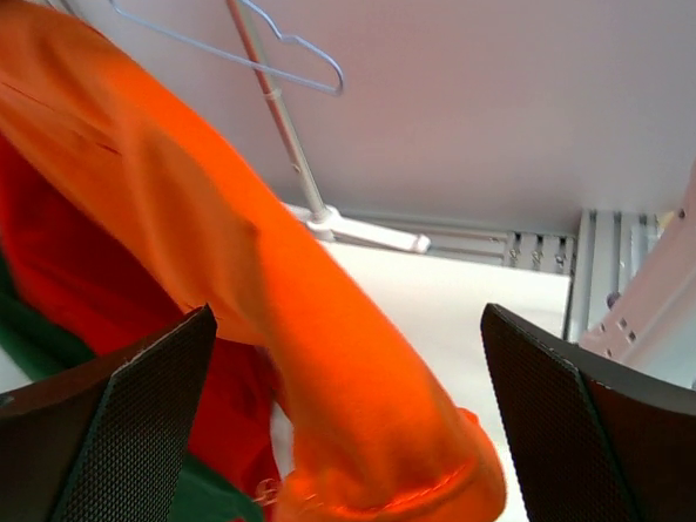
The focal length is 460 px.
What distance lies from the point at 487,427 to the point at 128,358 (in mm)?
457

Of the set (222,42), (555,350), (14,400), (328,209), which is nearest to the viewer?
(14,400)

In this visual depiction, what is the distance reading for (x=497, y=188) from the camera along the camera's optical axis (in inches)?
25.88

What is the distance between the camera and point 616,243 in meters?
0.583

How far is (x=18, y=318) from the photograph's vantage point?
245 millimetres

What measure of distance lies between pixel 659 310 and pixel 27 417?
0.295m

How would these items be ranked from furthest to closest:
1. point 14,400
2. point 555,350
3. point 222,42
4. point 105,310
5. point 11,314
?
point 222,42
point 105,310
point 11,314
point 555,350
point 14,400

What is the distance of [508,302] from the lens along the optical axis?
0.574 meters

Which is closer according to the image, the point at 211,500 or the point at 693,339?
the point at 693,339

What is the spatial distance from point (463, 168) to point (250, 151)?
36.5 cm

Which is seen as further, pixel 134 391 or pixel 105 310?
pixel 105 310

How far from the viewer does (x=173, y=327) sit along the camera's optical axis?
12.5 centimetres

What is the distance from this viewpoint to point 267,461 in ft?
1.487

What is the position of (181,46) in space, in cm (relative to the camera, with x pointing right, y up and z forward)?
(-24.5, 31.6, 67.1)

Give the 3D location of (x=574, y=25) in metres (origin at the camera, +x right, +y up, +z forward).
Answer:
(0.229, 0.239, 0.459)

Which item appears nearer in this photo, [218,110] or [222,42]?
[222,42]

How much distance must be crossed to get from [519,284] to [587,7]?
1.029 ft

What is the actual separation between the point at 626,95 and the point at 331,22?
0.348 m

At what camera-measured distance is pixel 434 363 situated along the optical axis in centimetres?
54.7

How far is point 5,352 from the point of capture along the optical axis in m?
0.242

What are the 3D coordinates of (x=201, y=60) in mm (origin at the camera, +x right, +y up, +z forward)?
(-217, 297, 677)

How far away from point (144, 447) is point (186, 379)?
0.027m

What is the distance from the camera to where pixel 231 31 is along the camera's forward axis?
2.026ft
